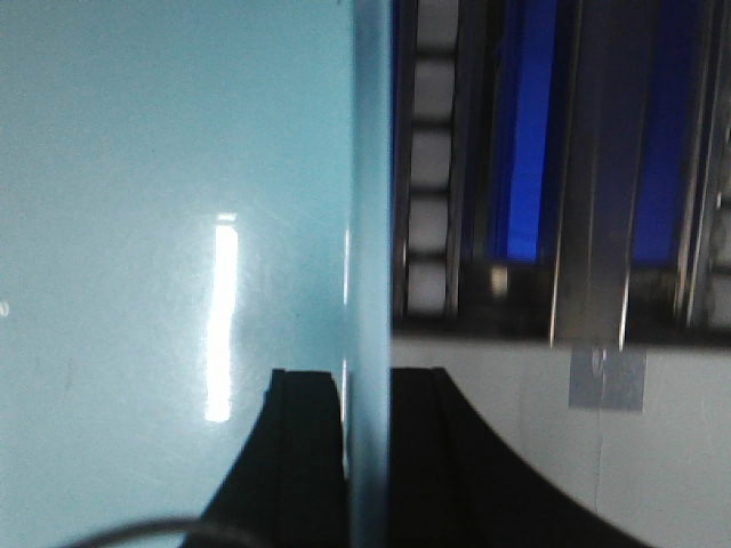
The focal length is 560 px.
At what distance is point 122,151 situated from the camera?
0.612 feet

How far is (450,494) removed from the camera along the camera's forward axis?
77 millimetres

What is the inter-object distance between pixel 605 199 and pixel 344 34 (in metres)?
0.152

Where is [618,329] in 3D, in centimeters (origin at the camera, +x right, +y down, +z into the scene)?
(12.5, 3.6, 28.0)

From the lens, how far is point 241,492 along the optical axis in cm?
7.5

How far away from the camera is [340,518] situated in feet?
0.238

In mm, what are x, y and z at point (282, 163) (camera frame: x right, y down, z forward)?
(-27, -31, 190)

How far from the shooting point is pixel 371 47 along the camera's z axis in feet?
0.579

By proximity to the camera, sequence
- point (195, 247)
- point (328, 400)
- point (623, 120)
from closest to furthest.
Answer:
point (328, 400), point (195, 247), point (623, 120)

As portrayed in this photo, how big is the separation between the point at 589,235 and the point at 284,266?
0.159 m

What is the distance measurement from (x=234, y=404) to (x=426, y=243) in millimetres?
118

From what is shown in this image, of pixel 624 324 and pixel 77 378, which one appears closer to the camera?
pixel 77 378

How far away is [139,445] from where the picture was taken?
0.621 feet

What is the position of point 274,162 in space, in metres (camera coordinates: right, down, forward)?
(-0.030, -0.031, 0.190)

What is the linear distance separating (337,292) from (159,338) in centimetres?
6.2

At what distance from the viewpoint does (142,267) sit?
18.8 centimetres

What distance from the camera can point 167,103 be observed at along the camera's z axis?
0.188 m

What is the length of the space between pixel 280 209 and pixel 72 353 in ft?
0.282

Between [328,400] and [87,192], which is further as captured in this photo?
[87,192]

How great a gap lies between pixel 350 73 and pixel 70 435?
15.4 cm

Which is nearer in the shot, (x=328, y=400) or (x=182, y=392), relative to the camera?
(x=328, y=400)

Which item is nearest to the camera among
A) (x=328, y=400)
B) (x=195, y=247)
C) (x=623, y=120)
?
(x=328, y=400)

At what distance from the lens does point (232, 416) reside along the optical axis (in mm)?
186
